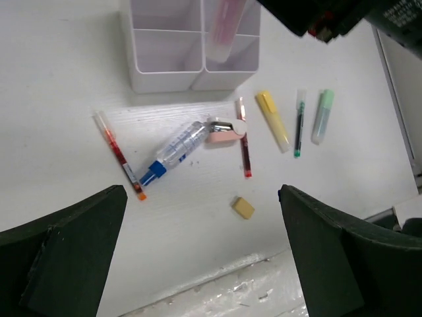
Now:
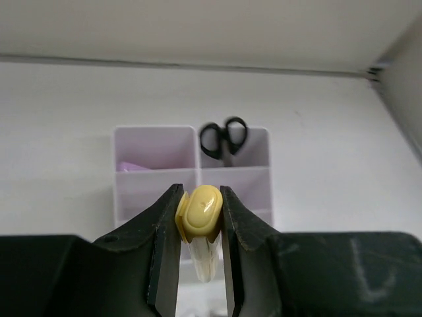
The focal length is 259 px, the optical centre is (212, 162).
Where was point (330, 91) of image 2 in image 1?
out of view
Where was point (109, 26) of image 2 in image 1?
out of view
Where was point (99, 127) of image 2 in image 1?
out of view
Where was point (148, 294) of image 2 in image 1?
on the gripper
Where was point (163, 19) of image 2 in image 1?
out of view
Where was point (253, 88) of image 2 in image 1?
out of view
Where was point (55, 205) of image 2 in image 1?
[53, 26]
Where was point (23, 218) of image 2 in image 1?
[24, 34]
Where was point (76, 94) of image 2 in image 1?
out of view
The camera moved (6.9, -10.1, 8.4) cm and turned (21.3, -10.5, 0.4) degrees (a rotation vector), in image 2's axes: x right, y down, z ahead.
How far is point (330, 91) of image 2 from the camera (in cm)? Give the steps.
Match in image 1: out of view, so can't triangulate
Depth ≈ 62.0 cm
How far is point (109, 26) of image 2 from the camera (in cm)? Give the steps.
Match in image 1: out of view, so can't triangulate
Depth ≈ 46.9 cm
